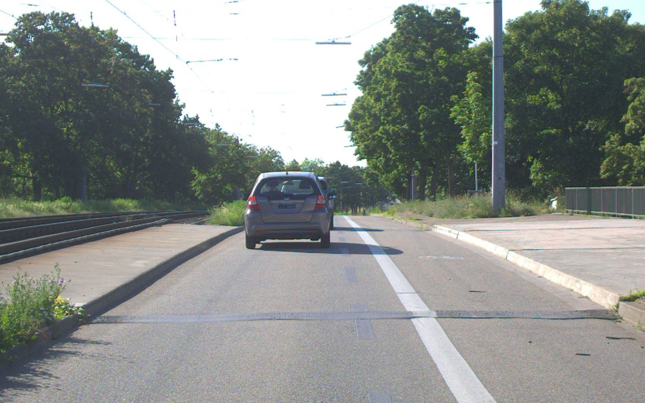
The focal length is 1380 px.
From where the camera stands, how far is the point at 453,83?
68046mm

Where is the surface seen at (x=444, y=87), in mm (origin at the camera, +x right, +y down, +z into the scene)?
(6018, -5587, 68290)

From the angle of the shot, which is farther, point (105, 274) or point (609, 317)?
point (105, 274)

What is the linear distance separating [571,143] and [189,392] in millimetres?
53657

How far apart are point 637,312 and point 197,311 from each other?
4.60 metres

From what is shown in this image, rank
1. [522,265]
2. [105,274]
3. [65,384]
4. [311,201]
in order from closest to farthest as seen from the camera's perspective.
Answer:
[65,384] → [105,274] → [522,265] → [311,201]

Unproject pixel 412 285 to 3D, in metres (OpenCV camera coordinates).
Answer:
(1.18, 1.09, 18.00)

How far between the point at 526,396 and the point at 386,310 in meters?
5.57

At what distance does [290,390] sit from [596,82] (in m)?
53.5

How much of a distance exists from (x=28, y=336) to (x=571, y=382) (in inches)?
170

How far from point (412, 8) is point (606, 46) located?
38.2 ft

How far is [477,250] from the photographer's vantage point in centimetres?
2635

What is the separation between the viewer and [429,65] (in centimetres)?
6939

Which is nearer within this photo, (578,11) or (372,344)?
(372,344)

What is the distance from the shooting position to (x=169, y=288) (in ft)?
58.3

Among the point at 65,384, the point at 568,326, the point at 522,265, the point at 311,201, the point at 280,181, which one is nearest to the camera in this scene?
the point at 65,384

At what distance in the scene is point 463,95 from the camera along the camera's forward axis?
6770cm

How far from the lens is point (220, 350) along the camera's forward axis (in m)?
11.7

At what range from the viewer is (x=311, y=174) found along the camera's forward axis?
26408 millimetres

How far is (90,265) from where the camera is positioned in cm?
1958

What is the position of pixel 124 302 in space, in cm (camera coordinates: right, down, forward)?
(-226, 114, 1582)

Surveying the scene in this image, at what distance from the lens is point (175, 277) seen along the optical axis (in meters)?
19.1

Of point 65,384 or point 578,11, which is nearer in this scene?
point 65,384
